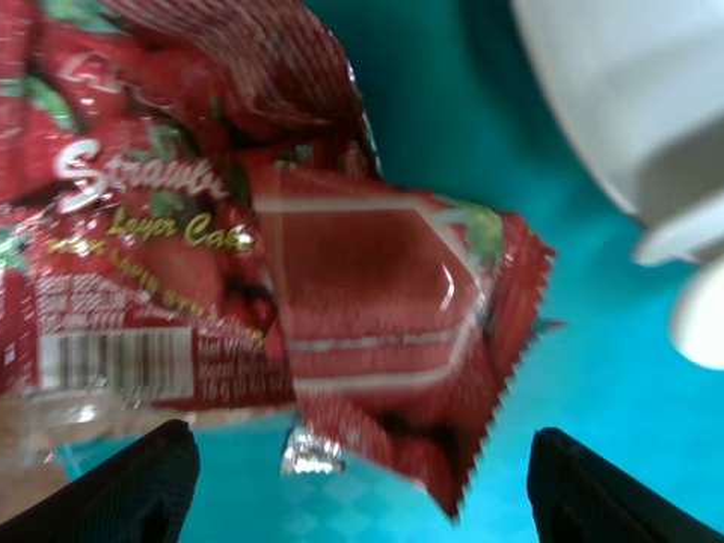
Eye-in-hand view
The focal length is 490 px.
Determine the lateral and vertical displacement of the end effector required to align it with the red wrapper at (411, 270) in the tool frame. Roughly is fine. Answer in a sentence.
It's 0.01 m to the right and 0.03 m up in the gripper's frame.

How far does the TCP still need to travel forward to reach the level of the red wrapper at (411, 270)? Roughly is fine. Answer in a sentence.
The axial distance from the jaws to the red wrapper at (411, 270) is 0.01 m.

